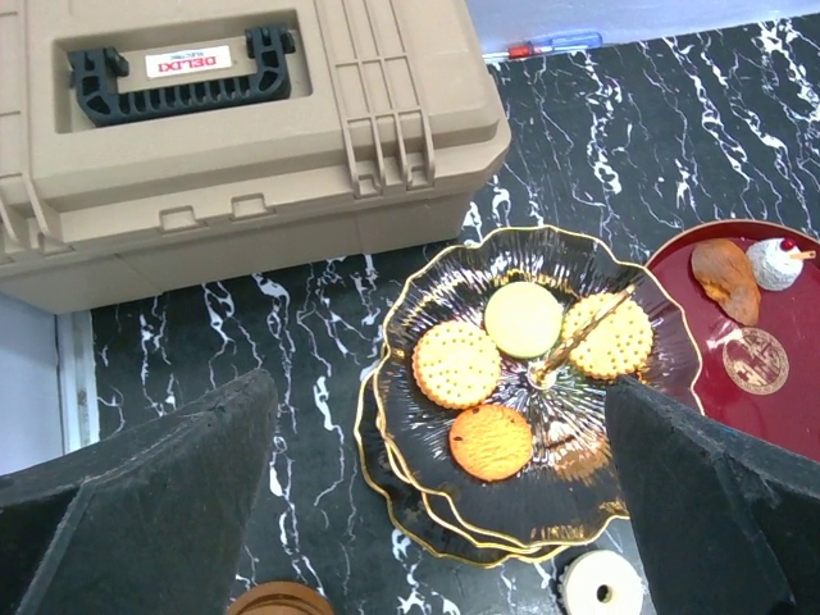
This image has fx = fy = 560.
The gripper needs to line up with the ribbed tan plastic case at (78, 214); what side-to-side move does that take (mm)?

246 mm to the left

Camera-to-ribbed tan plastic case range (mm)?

370 mm

